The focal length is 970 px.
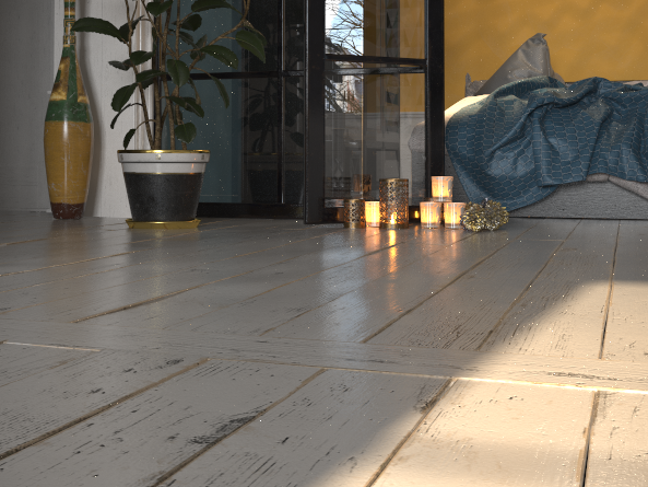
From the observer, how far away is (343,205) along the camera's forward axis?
370 cm

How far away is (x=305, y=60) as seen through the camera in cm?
368

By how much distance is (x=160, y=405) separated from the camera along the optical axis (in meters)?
1.03

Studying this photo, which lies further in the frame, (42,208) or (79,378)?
(42,208)

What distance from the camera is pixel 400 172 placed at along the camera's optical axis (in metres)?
3.92

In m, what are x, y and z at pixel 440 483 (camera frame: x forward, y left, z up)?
(0.80, -0.09, -0.19)

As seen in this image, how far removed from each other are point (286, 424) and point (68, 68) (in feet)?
11.2

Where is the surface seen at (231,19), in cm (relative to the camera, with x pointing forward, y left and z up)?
(424, 42, 100)

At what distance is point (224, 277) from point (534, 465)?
1.35 m

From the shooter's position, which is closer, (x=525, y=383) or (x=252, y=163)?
(x=525, y=383)

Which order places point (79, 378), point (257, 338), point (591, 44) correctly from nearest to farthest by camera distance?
1. point (79, 378)
2. point (257, 338)
3. point (591, 44)

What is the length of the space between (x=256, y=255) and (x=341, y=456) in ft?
5.83

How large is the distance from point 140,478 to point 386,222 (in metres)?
2.87

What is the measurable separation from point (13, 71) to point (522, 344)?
407 cm

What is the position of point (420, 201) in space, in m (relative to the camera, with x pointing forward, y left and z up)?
(3.98, -0.39, 0.17)

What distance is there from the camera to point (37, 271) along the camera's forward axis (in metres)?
2.21

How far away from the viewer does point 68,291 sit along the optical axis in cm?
189

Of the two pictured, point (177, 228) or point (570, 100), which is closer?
point (177, 228)

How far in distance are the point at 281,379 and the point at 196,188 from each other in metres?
2.55

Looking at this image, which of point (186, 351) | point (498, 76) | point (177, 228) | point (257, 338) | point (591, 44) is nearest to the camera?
point (186, 351)

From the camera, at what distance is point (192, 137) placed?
3597 mm

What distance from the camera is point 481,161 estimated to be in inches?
170

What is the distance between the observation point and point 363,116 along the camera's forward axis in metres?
3.82
